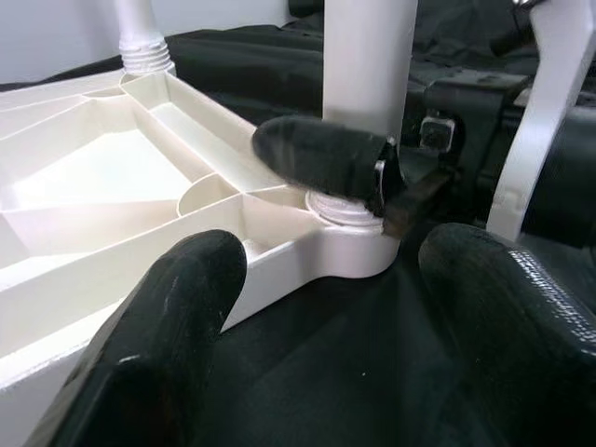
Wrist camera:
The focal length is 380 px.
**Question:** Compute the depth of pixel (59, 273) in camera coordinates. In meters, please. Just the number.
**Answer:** 0.121

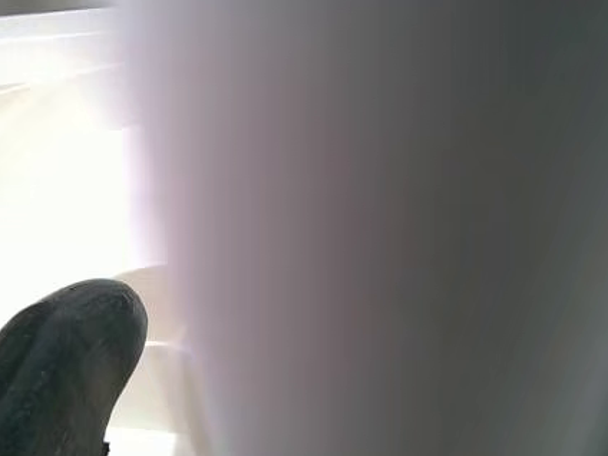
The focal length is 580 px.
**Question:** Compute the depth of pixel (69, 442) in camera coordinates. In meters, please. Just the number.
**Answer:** 0.066

